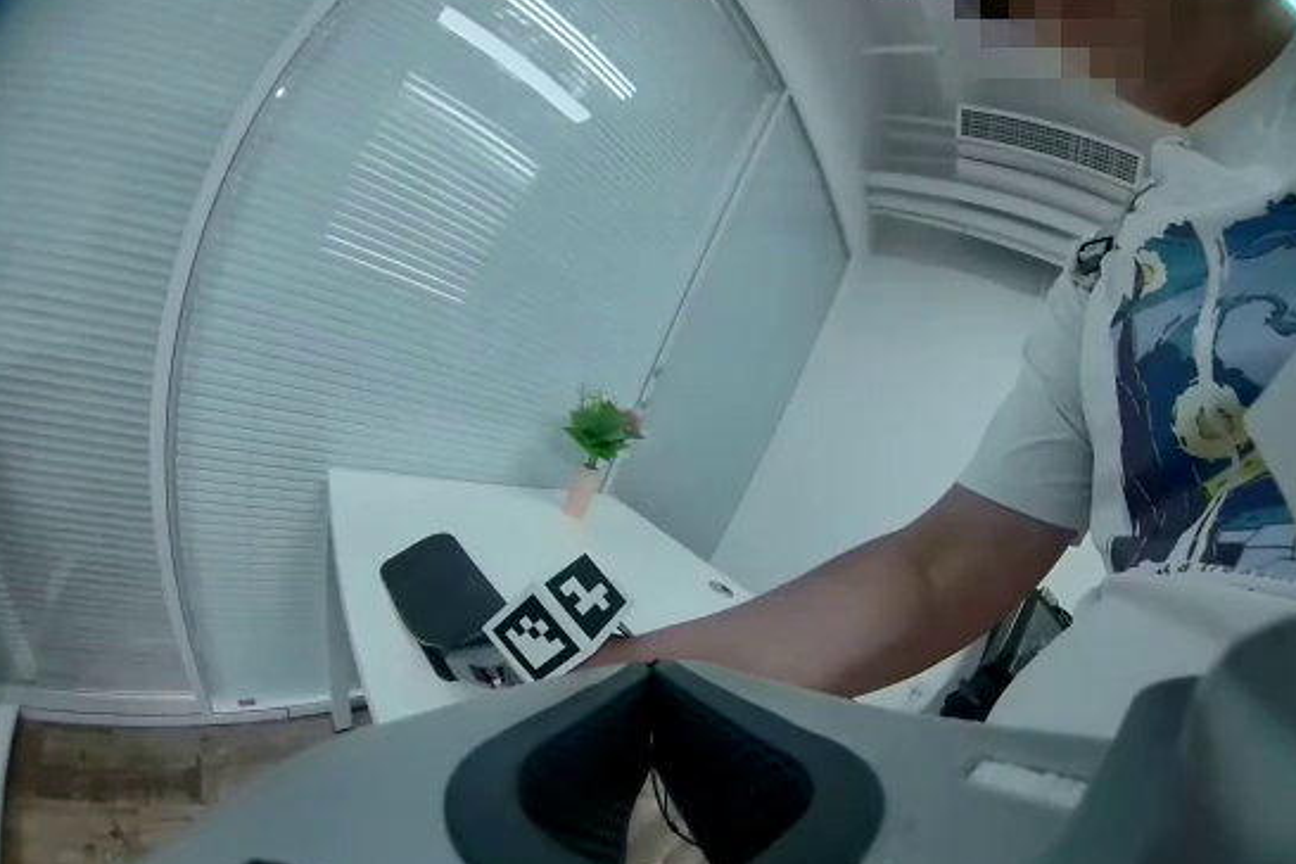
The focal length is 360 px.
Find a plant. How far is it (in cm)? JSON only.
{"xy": [599, 428], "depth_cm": 80.3}
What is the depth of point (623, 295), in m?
0.919
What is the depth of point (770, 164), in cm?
106.4
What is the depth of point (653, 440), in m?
1.261
